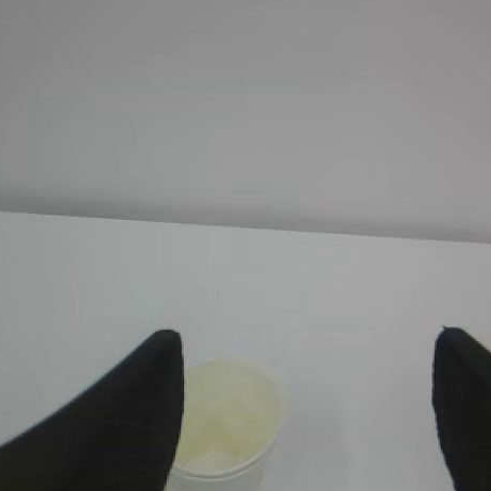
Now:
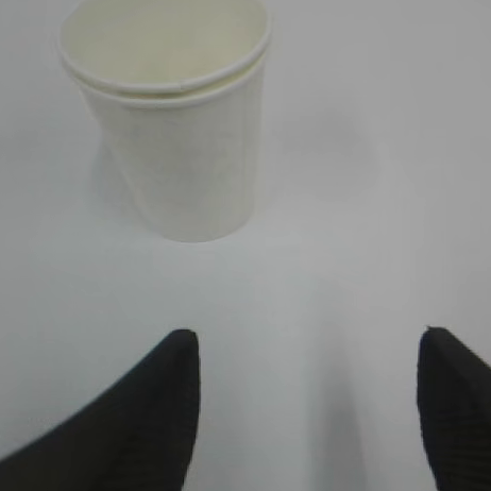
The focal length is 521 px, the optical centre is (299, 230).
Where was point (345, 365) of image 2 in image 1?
out of view
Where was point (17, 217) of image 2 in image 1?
out of view
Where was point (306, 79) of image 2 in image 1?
[300, 389]
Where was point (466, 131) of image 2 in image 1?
[415, 451]
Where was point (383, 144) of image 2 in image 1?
[353, 459]
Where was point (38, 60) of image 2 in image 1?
[103, 357]
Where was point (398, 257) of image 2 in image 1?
out of view
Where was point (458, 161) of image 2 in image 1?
[408, 481]
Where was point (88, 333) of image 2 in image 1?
out of view
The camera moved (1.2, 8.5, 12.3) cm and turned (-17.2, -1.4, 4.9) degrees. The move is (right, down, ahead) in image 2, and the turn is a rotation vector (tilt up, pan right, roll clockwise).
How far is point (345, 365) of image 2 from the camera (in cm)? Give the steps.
In image 1: out of view, so can't triangulate
Estimated depth ≈ 19.0 cm
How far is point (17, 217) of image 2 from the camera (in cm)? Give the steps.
In image 1: out of view, so can't triangulate
Estimated depth ≈ 23.2 cm
